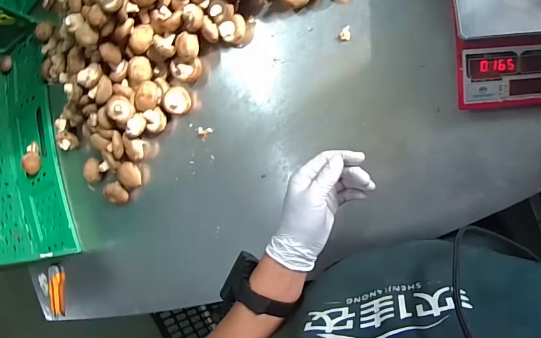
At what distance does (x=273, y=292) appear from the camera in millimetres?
445

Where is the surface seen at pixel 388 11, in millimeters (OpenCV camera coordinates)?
(179, -243, 555)

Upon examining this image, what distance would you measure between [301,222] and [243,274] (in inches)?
4.40

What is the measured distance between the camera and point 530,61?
1.394 feet

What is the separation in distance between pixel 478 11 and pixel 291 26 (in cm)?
31.6

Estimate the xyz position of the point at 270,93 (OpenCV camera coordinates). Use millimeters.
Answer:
(0, -124, 643)

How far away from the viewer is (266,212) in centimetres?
64.4

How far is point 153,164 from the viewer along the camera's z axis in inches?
29.23

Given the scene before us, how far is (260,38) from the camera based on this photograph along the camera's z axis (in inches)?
25.50

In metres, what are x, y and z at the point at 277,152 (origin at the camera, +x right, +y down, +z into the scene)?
(0.012, -0.027, 0.636)

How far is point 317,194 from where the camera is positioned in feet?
1.480

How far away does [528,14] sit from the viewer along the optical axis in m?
0.387

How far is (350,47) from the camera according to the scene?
23.06 inches

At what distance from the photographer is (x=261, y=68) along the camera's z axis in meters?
0.650
